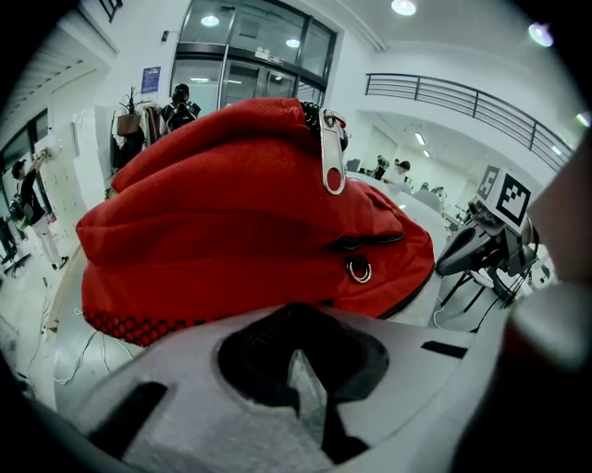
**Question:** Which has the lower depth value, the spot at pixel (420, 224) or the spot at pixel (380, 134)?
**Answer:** The spot at pixel (420, 224)

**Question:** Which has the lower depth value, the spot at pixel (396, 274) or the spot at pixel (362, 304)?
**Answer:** The spot at pixel (362, 304)

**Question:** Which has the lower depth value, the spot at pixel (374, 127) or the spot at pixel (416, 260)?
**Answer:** The spot at pixel (416, 260)

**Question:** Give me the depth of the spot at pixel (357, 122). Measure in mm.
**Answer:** 3439 mm

